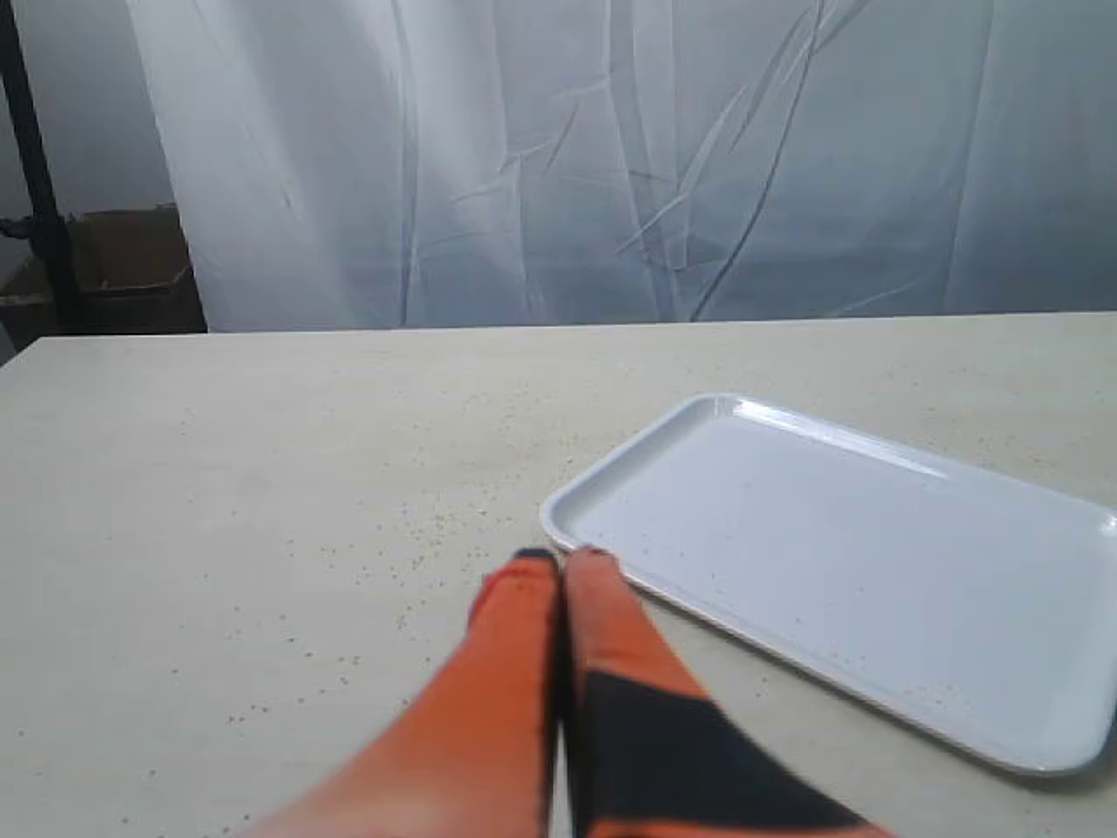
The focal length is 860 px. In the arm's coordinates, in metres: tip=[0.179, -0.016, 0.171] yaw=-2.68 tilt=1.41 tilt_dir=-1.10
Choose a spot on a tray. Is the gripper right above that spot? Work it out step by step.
Tray: pixel (875, 559)
Spot straight below the gripper: below the image
Gap right in the image ≈ 0.152 m
Gap up in the image ≈ 0.235 m
Image right, in the arm's axes = (cos(yaw), sin(yaw)) = (cos(-2.68), sin(-2.68)) = (-0.895, -0.445)
Image up, in the arm's axes = (-sin(yaw), cos(yaw)) = (0.445, -0.895)
Move = gap right * image right + gap up * image up = 0.152 * (-0.895, -0.445) + 0.235 * (0.445, -0.895) = (-0.031, -0.278) m
New position = tip + move = (0.179, -0.016) + (-0.031, -0.278) = (0.148, -0.294) m
Length of the move = sqrt((-0.031)^2 + (-0.278)^2) = 0.280 m
Lined up (within 0.02 m)? 0.280 >= 0.02, so no
